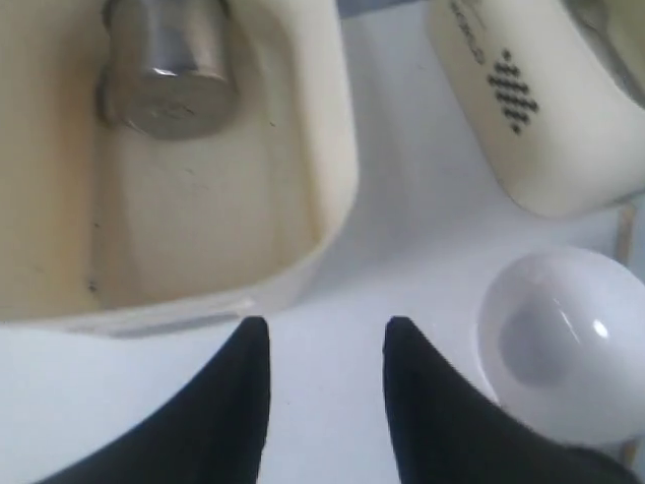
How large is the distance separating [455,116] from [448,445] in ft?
1.134

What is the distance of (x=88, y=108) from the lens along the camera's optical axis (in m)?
0.359

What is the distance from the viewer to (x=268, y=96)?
375mm

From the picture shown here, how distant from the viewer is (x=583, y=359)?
0.333 metres

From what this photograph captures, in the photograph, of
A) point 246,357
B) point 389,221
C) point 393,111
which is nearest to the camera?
point 246,357

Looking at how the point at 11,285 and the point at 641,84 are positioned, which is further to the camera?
the point at 641,84

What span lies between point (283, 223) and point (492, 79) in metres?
0.165

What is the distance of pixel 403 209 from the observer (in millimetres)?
357

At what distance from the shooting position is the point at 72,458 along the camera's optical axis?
29.9cm

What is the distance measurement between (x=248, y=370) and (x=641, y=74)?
1.436ft

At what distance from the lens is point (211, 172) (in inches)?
13.97

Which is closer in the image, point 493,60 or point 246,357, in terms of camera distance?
point 246,357

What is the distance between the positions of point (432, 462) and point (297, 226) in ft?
0.887

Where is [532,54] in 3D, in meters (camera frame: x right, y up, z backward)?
(0.114, 0.102, -0.270)

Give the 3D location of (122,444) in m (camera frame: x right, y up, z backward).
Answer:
(-0.027, -0.027, -0.069)

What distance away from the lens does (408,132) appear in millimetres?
377

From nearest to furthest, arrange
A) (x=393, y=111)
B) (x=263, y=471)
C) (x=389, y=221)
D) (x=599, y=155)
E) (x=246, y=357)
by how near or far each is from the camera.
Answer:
1. (x=246, y=357)
2. (x=599, y=155)
3. (x=263, y=471)
4. (x=389, y=221)
5. (x=393, y=111)

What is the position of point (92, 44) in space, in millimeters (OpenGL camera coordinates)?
(-159, 137, -342)

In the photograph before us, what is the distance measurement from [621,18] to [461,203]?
0.220 meters

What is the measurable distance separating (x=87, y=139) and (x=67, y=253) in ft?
0.306

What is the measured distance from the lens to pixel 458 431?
2.87 inches

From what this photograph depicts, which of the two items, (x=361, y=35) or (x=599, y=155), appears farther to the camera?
(x=361, y=35)

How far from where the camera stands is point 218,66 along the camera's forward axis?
315 mm
